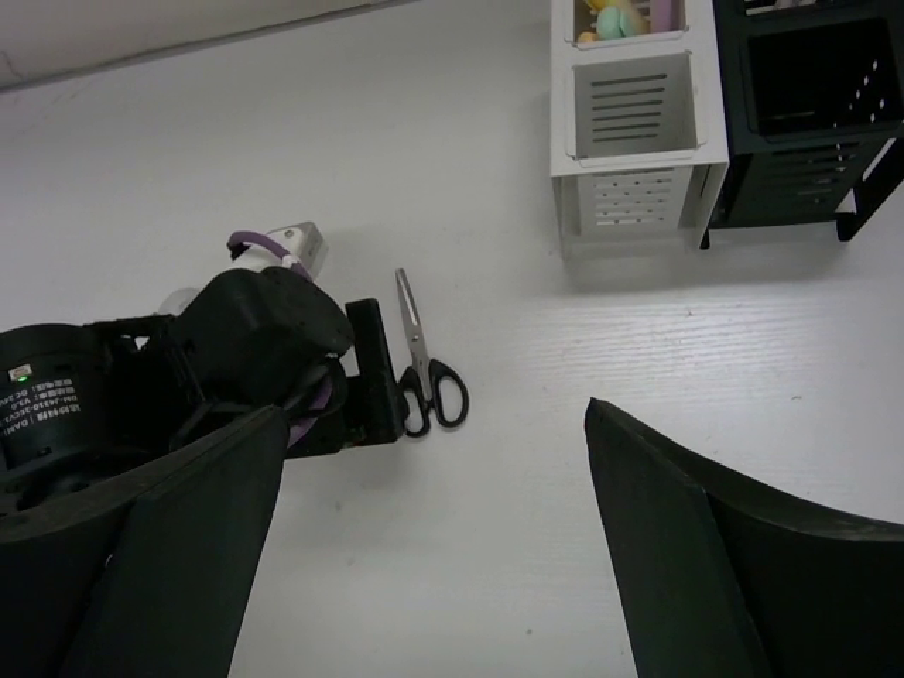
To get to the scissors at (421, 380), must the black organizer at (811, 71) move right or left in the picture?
left
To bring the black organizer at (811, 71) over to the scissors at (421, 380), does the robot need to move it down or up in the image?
down
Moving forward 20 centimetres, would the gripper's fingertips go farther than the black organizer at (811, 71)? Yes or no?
no
